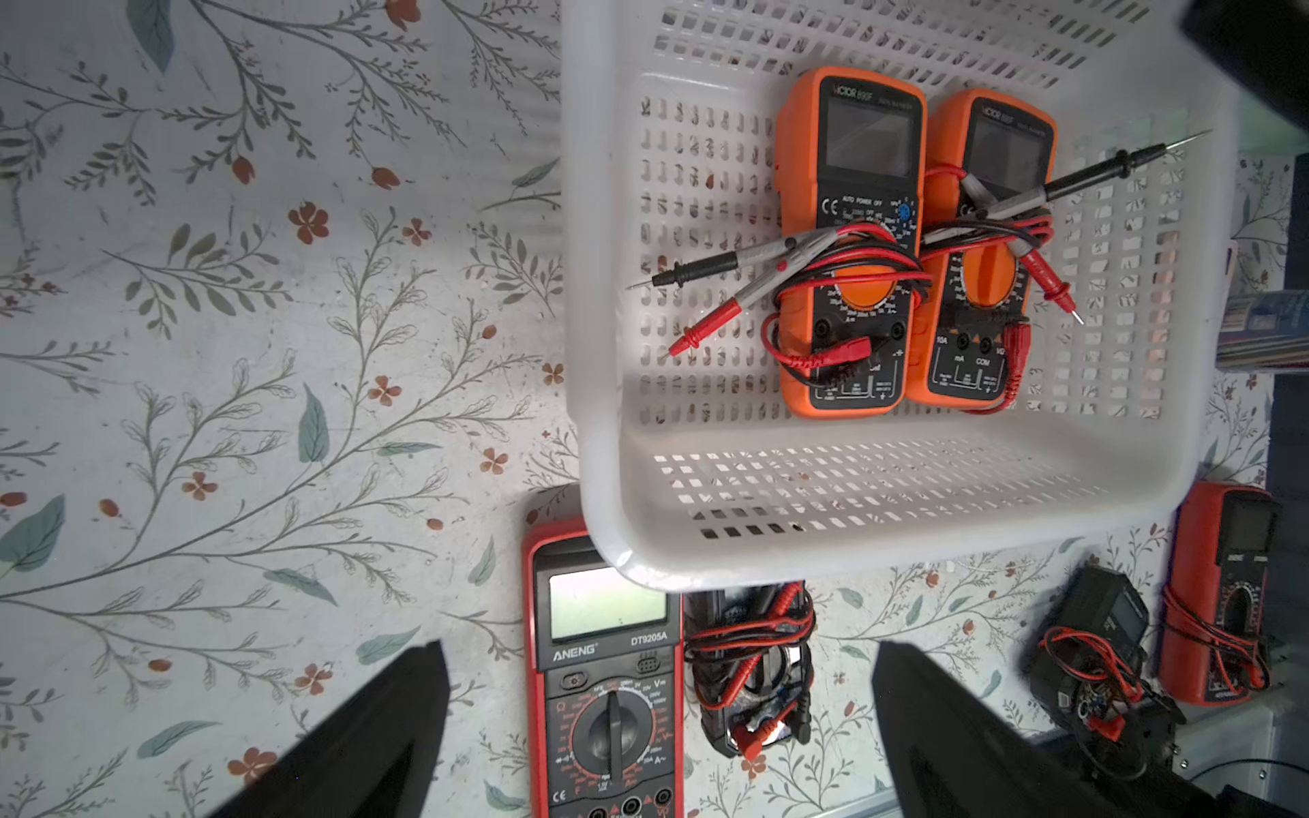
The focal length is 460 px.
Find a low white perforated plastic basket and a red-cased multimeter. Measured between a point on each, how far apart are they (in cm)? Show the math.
Low white perforated plastic basket: pixel (729, 492), depth ≈ 22.6 cm
Red-cased multimeter: pixel (602, 628), depth ≈ 24.3 cm
Difference in the image plane ≈ 9.6 cm
Depth difference = 24.3 − 22.6 = 1.7 cm
Total distance = √(difference in the image plane² + depth difference²) = √(9.6² + 1.7²) = 9.7 cm
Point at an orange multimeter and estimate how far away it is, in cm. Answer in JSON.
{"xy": [852, 123], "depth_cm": 24.1}
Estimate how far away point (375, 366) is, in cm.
22.7
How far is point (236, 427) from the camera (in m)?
0.21
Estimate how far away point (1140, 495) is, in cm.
25.6
